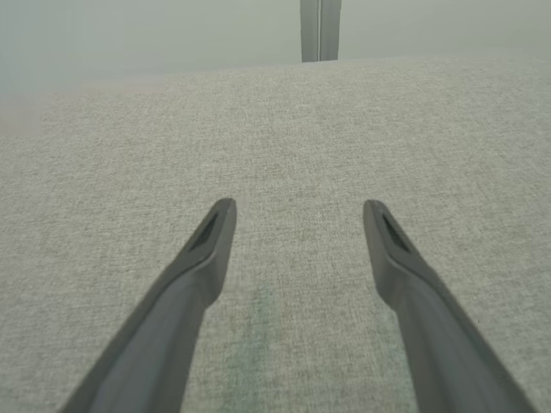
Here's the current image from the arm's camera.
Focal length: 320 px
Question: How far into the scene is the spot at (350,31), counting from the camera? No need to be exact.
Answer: 0.58 meters

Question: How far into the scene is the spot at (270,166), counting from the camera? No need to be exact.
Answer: 0.19 meters

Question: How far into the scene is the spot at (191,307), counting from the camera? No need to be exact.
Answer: 0.07 meters

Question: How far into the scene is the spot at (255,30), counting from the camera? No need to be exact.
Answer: 0.57 meters

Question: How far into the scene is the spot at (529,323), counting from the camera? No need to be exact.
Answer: 0.12 meters

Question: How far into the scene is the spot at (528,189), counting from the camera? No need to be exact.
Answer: 0.16 meters

